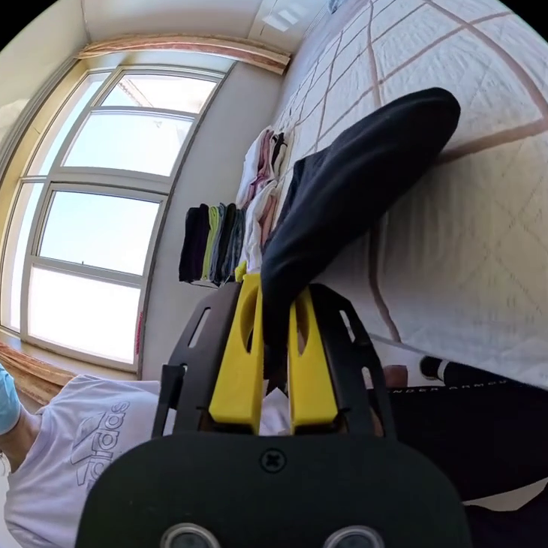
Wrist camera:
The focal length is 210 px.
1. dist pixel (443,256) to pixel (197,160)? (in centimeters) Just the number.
162.6
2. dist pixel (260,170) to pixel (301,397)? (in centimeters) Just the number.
71.2
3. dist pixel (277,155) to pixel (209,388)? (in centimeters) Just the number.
74.9
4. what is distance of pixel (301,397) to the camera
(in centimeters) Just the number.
6.0
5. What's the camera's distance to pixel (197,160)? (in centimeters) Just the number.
136.5
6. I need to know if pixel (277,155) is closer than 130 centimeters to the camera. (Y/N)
Y
